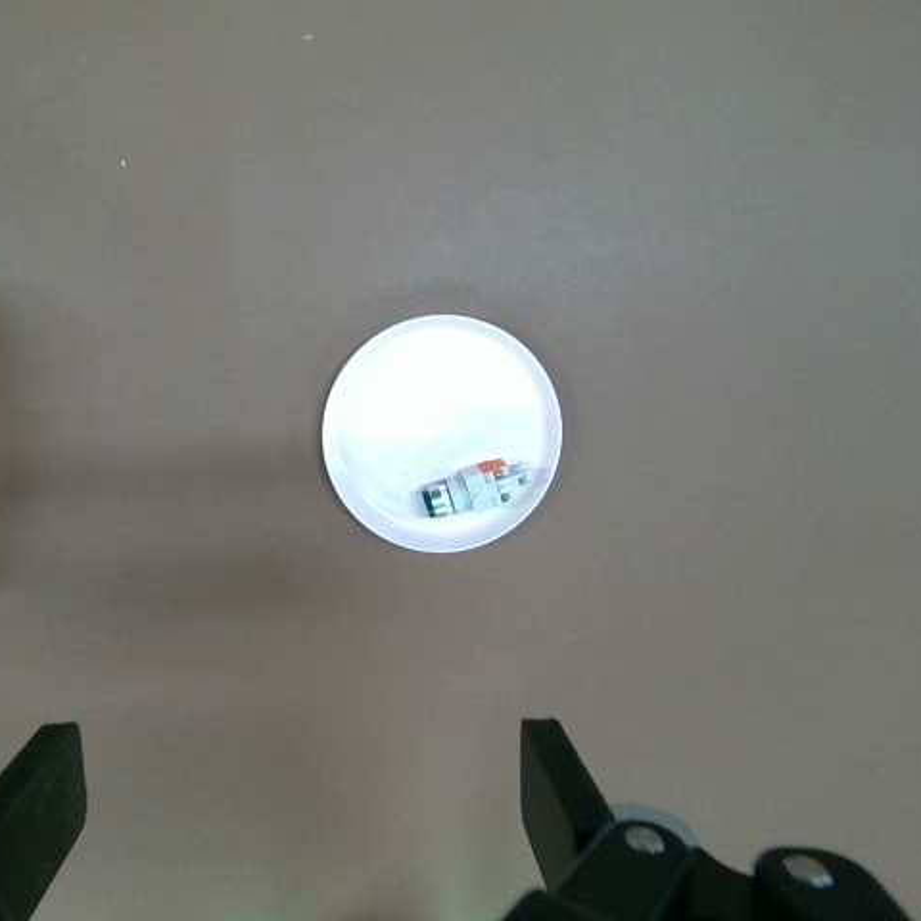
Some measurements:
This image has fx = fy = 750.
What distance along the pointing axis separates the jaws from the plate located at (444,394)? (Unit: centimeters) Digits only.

43.0

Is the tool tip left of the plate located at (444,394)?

Yes

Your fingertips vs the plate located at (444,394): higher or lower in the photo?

Lower

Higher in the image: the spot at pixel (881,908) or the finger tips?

The finger tips

